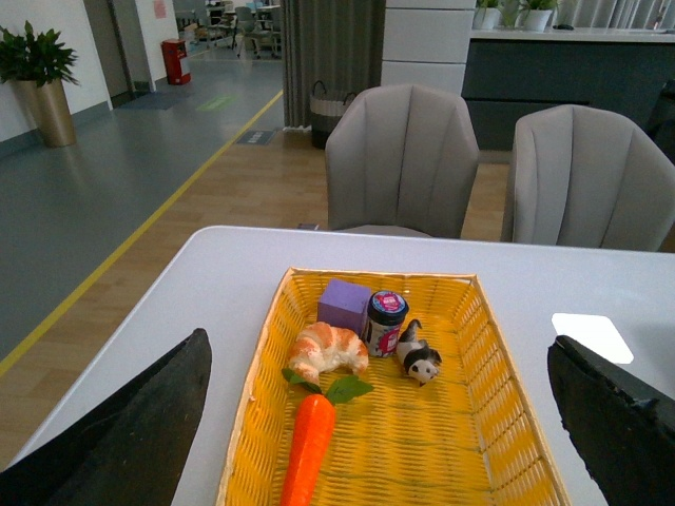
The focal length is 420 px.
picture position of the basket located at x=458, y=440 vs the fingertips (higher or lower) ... Lower.
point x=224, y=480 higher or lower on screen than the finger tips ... Lower.
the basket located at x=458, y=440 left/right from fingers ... 0.123 metres right.
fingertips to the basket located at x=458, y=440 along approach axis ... 0.216 metres.
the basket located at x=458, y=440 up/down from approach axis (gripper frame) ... 0.326 metres down.
